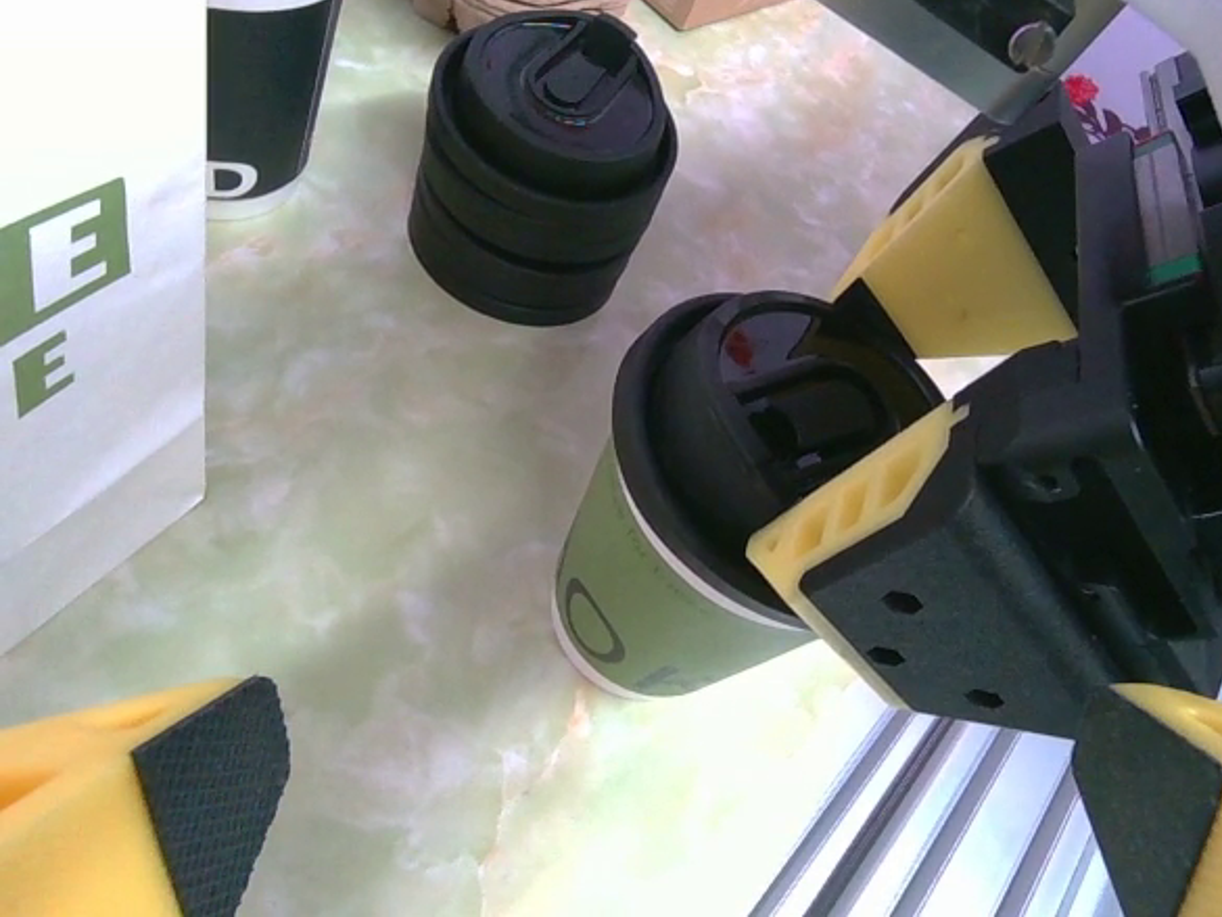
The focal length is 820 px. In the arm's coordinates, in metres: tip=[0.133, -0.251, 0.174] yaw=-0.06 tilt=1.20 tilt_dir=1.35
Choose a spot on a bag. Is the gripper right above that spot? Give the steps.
Bag: pixel (86, 228)
Going straight down, the gripper lands at: (437, 872)
Offset right in the picture ~ -0.093 m
Offset up in the picture ~ 0.069 m
Picture right, in the arm's axes = (cos(yaw), sin(yaw)) = (cos(-0.06), sin(-0.06)) = (0.998, -0.060)
Picture up, in the arm's axes = (-sin(yaw), cos(yaw)) = (0.060, 0.998)
Move = offset right * picture right + offset up * picture up = -0.093 * (0.998, -0.060) + 0.069 * (0.060, 0.998) = (-0.089, 0.074) m
Goal = tip + move = (0.133, -0.251) + (-0.089, 0.074) = (0.044, -0.177) m
Distance to move = sqrt((-0.089)**2 + 0.074**2) = 0.116 m
Lined up (within 0.02 m)? 0.116 >= 0.02, so no
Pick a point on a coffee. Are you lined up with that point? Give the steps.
Coffee: pixel (640, 594)
Going straight down, the gripper lands at: (437, 872)
Offset right in the picture ~ 0.025 m
Offset up in the picture ~ 0.051 m
Picture right, in the arm's axes = (cos(yaw), sin(yaw)) = (cos(-0.06), sin(-0.06)) = (0.998, -0.060)
Picture up, in the arm's axes = (-sin(yaw), cos(yaw)) = (0.060, 0.998)
Move = offset right * picture right + offset up * picture up = 0.025 * (0.998, -0.060) + 0.051 * (0.060, 0.998) = (0.028, 0.049) m
Goal = tip + move = (0.133, -0.251) + (0.028, 0.049) = (0.161, -0.202) m
Distance to move = sqrt(0.028**2 + 0.049**2) = 0.056 m
Lined up (within 0.02 m)? 0.056 >= 0.02, so no
